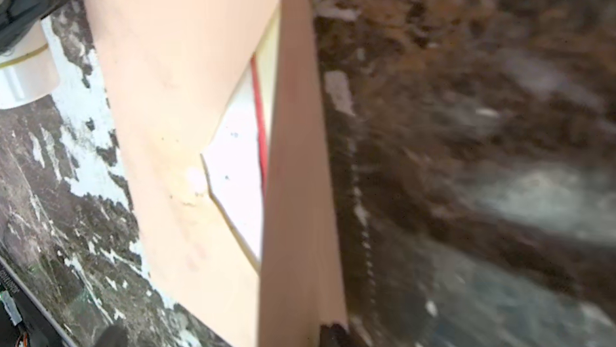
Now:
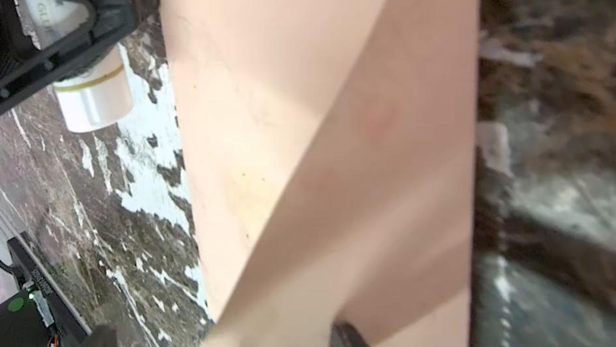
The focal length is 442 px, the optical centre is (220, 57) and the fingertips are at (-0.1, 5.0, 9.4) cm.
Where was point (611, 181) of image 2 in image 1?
[417, 110]
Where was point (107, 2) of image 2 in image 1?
out of view
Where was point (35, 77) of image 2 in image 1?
out of view
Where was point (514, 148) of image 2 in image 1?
[352, 91]
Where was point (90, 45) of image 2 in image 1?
[7, 23]
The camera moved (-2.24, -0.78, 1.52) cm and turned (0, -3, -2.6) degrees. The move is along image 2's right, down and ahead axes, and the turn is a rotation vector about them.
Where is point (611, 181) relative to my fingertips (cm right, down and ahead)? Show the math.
In image 1: (417, 110)
Lens distortion: small
Corrected for the turn = (417, 110) rotated by (0, 3, 2.6) degrees = (443, 121)
Shift in x = 443 − 611 = -168 px
Pixels from centre = 443 − 220 = 223 px
Depth = (focal length × move right − pixels from centre × move ahead) ÷ shift = (442 × (-2.24) − 223 × 1.52) ÷ (-168) = (-990.08 − 338.96) ÷ (-168) = -1329.04 ÷ (-168) = 7.9 cm
Right of the camera = (x − centre x) × depth ÷ focal length = (611 − 220) × 7.9 ÷ 442 = 7.0 cm
Down from the camera = (y − centre y) × depth ÷ focal length = (181 − 57) × 7.9 ÷ 442 = 2.2 cm
Offset = (right, down, depth) − fingertips = (7.0, 2.2, 7.9) − (-0.1, 5.0, 9.4) = (7.1, -2.8, -1.5) cm
Between the fingers? no
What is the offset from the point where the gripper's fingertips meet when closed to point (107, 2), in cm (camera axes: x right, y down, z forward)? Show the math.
In image 1: out of view, so can't triangulate
Depth by eye ≈ 13.5 cm
Right of the camera = (x − centre x) × depth ÷ focal length = (107 − 220) × 13.5 ÷ 442 = -3.5 cm
Down from the camera = (y − centre y) × depth ÷ focal length = (2 − 57) × 13.5 ÷ 442 = -1.7 cm
Offset = (right, down, depth) − fingertips = (-3.5, -1.7, 13.5) − (-0.1, 5.0, 9.4) = (-3.4, -6.7, 4.1) cm
Between the fingers? no
